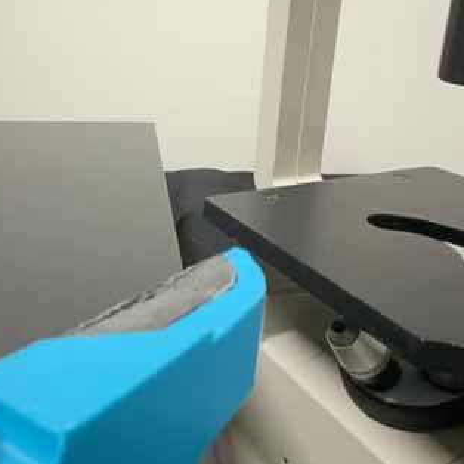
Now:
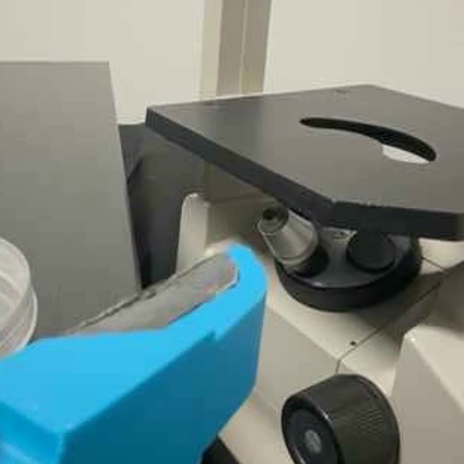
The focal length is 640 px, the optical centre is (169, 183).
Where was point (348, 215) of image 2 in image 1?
[439, 356]
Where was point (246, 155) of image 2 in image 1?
[317, 269]
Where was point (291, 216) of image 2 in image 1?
[364, 334]
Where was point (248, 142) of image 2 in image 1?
[318, 249]
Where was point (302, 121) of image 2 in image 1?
[369, 220]
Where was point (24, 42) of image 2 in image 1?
[68, 88]
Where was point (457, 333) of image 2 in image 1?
out of view
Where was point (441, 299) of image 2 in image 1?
out of view
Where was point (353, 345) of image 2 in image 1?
out of view
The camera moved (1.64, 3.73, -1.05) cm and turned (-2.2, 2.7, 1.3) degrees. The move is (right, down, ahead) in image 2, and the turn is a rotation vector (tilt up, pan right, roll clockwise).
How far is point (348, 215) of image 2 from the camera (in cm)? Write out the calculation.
Match in image 1: (439, 356)
Lens distortion: small
Without the rotation = (439, 356) rotated by (2.2, -2.7, -1.3) degrees = (405, 321)
Disparity in y = 321 - 215 = 106 px
Pixels from centre = 321 - 183 = 138 px
Depth = (focal length * move down - pixels from centre * move ahead) / disparity = (640 * 3.73 - 138 * (-1.05)) / 106 = (2387.2 - (-144.9)) / 106 = 2532.1 / 106 = 23.9 cm
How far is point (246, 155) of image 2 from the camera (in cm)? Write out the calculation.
Match in image 1: (317, 269)
Lens distortion: small
Without the rotation = (317, 269) rotated by (2.2, -2.7, -1.3) degrees = (287, 240)
Disparity in y = 240 - 155 = 85 px
Pixels from centre = 240 - 183 = 57 px
Depth = (focal length * move down - pixels from centre * move ahead) / disparity = (640 * 3.73 - 57 * (-1.05)) / 85 = (2387.2 - (-59.85)) / 85 = 2447.05 / 85 = 28.8 cm
